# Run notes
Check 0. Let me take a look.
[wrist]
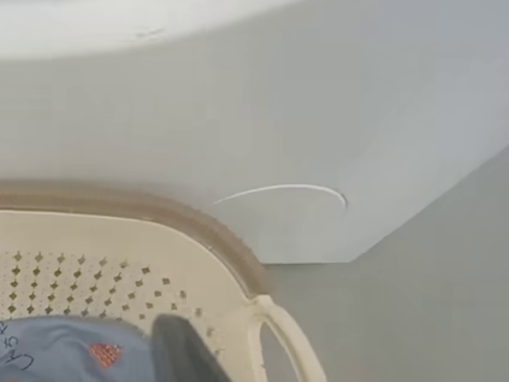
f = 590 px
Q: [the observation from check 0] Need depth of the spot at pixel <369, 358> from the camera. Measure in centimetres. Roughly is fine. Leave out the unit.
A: 45
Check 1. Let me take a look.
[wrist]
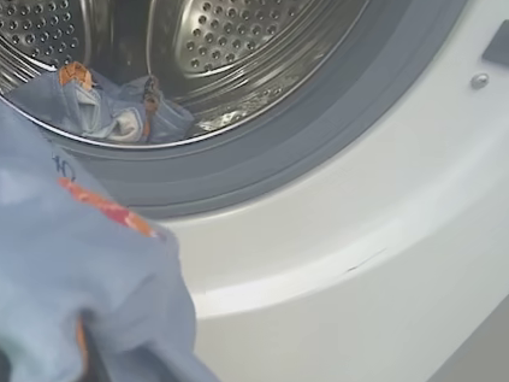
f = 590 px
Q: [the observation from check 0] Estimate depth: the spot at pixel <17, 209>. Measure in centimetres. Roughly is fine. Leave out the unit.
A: 27
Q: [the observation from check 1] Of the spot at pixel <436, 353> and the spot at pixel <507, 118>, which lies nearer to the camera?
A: spot at pixel <507, 118>
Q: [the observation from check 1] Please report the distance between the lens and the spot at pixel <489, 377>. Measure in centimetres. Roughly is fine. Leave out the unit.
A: 93
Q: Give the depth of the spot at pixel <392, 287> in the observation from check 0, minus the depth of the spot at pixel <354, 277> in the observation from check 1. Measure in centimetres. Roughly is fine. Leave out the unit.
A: 8
